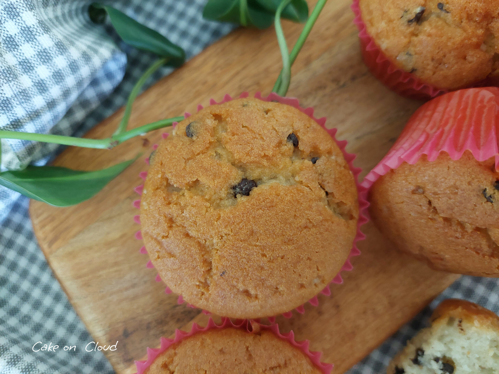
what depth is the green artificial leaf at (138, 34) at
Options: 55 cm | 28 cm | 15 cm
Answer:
15 cm
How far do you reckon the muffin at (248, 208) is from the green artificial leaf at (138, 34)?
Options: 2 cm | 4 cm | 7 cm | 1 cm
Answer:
7 cm
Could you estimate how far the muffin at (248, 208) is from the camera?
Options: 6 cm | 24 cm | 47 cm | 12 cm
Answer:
12 cm
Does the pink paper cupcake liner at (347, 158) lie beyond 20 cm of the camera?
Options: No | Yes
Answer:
No
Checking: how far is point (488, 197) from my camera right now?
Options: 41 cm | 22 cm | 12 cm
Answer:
12 cm
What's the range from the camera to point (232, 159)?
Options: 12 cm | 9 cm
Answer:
12 cm
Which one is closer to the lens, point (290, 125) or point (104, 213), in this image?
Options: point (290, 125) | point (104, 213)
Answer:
point (290, 125)
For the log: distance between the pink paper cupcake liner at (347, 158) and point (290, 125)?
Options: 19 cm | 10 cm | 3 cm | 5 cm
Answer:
3 cm
